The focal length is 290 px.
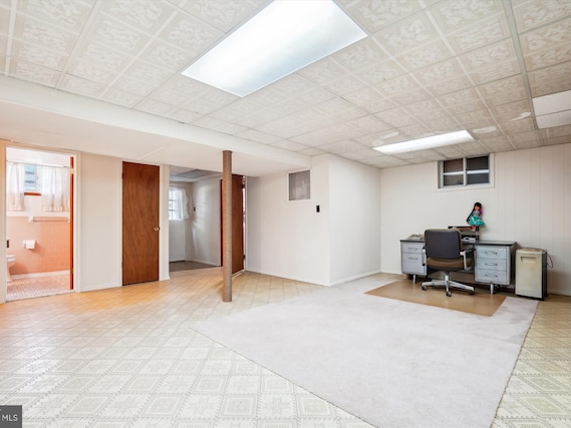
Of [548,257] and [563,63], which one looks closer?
[563,63]

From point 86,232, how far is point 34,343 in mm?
2546

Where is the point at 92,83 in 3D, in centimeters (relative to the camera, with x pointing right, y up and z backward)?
(-177, 120, -259)

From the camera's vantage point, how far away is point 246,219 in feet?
23.2

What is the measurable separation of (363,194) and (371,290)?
2163 millimetres

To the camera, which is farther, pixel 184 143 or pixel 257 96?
pixel 184 143

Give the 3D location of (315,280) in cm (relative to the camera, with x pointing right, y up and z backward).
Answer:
(57, -127, -558)

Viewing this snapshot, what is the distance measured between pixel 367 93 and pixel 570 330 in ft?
10.9

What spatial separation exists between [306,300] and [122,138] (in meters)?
3.35

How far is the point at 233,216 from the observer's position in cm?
684

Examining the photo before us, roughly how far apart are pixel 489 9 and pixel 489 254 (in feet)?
13.7

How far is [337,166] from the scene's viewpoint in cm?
564

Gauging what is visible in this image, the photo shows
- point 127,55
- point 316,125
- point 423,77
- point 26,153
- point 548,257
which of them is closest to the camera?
point 127,55

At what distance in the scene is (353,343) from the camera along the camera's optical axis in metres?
2.80

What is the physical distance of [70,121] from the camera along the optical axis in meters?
2.92

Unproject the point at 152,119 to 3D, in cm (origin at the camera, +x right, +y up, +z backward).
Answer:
(-159, 112, -338)

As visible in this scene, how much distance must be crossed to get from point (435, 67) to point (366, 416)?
2643 millimetres

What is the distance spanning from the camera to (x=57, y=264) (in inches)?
244

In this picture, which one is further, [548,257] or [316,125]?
[548,257]

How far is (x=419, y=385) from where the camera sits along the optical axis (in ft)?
6.86

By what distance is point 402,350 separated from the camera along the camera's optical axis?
2.66m

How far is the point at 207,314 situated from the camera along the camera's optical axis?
11.9 ft

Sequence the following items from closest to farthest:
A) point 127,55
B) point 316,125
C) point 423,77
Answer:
point 127,55 < point 423,77 < point 316,125
